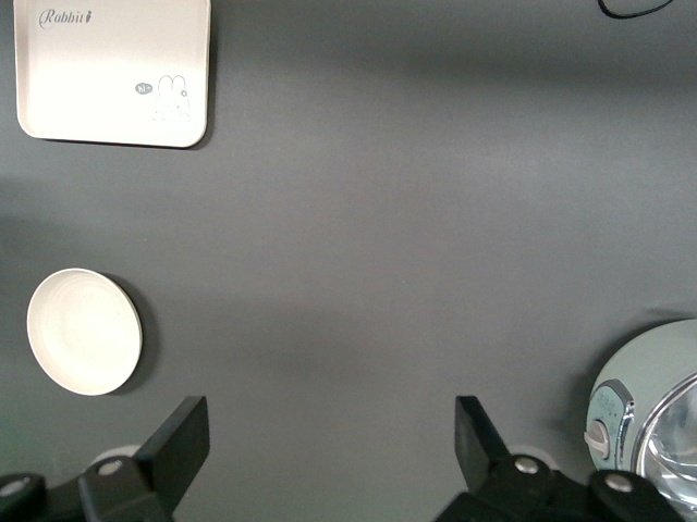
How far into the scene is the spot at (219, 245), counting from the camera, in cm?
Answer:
Approximately 60.7 centimeters.
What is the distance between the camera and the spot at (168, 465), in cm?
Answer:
Approximately 11.9 centimeters.
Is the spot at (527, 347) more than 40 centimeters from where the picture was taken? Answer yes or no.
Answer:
Yes.
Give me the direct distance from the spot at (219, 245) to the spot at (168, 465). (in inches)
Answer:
Approximately 20.2 inches.
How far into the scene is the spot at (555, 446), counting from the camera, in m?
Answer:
Approximately 0.554 meters.
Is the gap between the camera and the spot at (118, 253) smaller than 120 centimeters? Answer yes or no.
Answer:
Yes.
